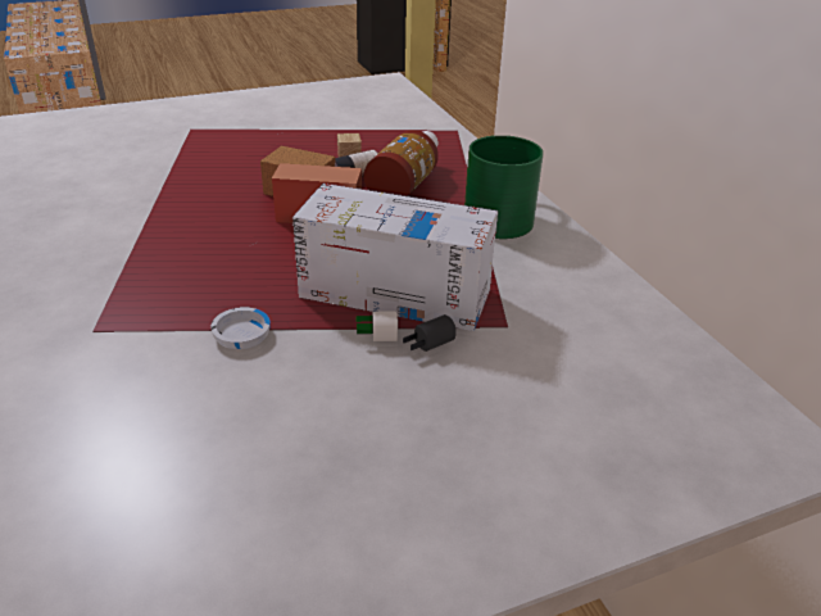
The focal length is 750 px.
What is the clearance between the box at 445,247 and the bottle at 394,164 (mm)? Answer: 147
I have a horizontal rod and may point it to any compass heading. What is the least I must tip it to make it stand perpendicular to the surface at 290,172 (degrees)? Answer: 89
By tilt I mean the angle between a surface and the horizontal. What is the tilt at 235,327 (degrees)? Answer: 1
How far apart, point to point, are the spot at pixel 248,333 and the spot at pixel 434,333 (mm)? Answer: 180
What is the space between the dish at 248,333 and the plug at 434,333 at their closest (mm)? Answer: 130
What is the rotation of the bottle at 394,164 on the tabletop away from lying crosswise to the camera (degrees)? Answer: 67
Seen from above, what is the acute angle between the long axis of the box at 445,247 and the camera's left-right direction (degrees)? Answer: 16
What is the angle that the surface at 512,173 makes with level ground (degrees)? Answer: 90
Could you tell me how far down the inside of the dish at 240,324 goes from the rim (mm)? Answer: 9
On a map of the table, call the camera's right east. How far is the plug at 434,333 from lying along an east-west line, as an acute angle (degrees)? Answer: 34
